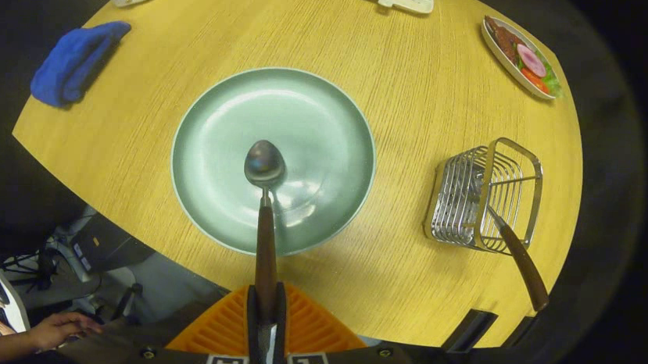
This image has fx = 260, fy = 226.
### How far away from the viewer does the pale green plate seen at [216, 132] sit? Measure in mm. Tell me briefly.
264 mm.

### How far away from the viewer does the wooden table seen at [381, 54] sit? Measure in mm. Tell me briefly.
309 mm.

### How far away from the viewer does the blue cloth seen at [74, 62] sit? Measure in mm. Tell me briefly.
207 mm.

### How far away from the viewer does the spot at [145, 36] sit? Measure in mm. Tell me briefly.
295 mm.

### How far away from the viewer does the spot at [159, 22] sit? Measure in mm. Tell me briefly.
303 mm.

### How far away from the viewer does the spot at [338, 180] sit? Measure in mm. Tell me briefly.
265 mm.

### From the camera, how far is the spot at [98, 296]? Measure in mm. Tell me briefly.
I'd estimate 844 mm.

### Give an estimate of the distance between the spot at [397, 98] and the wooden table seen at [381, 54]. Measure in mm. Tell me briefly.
approx 84 mm

